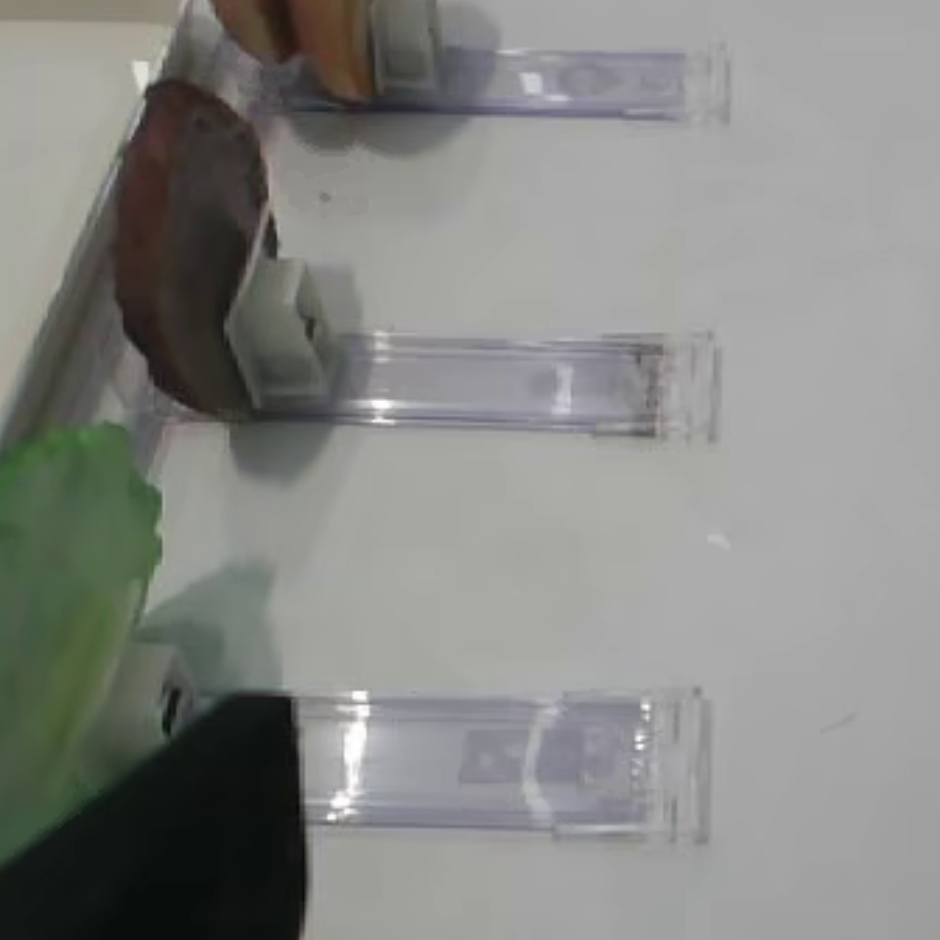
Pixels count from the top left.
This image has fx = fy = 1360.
In the approach direction, what's the distance between the fingertips and the patty at (194, 244)?
[A] 10.8 cm
[B] 16.7 cm
[C] 25.7 cm
Answer: [C] 25.7 cm
How far apart sideways are the gripper tips and the patty at (194, 244), and in what direction?
[A] left: 11.8 cm
[B] right: 11.8 cm
Answer: [A] left: 11.8 cm
